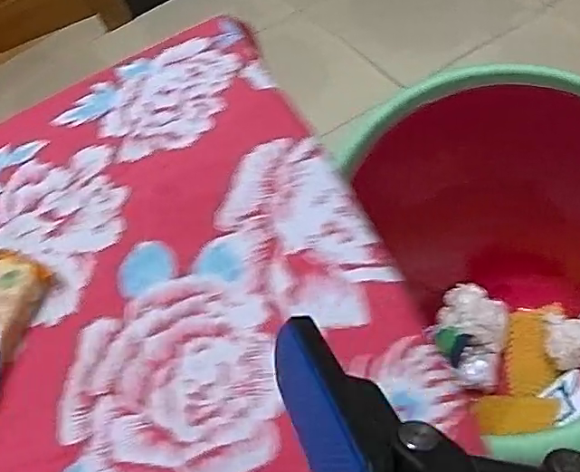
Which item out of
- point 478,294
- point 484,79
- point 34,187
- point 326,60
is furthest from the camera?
point 326,60

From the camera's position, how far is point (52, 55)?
69.40 inches

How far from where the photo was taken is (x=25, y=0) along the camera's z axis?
176.7 cm

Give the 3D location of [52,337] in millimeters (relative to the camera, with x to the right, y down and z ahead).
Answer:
(-126, 57, 279)

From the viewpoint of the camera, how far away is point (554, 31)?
46.15 inches

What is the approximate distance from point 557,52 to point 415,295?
948mm

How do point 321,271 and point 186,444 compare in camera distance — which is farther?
point 321,271

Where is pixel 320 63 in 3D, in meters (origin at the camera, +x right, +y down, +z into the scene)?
(0.087, -0.413, 1.320)

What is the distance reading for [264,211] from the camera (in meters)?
0.301

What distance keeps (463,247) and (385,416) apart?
398mm

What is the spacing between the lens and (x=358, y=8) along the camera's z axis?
143.2cm

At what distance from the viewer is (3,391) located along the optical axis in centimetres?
26.1

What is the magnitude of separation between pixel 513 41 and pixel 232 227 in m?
1.147

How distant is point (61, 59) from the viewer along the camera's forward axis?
1.719m

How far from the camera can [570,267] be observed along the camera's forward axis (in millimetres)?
440

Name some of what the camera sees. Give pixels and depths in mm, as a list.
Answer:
- red bin (540, 209): 413 mm

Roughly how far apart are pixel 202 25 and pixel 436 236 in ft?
0.872

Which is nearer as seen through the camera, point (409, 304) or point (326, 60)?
point (409, 304)
